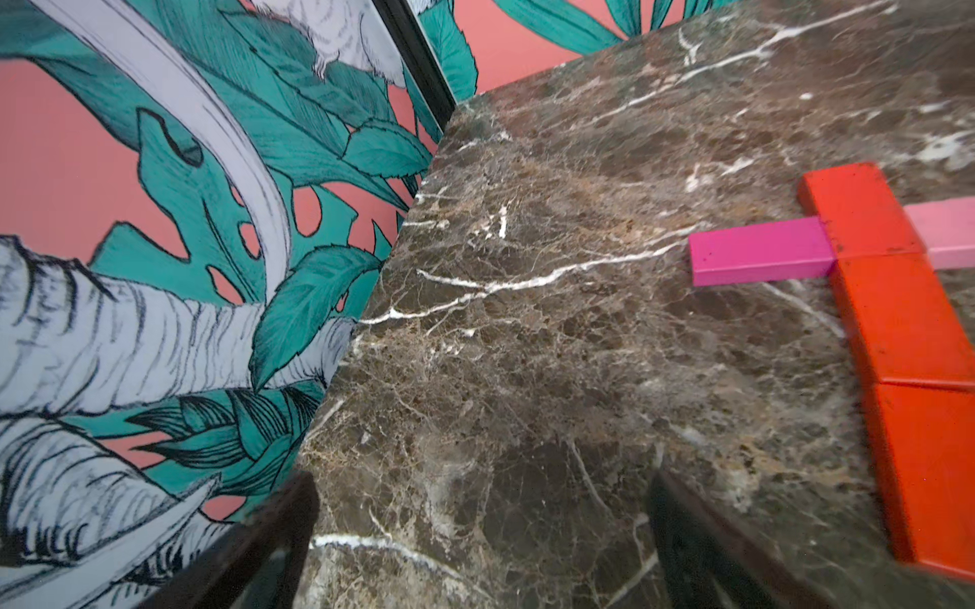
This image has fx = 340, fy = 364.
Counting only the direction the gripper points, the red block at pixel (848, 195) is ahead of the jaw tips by 12.6 cm.
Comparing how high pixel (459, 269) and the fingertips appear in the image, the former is higher.
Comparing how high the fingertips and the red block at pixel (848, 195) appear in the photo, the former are lower.
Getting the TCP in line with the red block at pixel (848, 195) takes 20.2 cm right and 5.0 cm up.
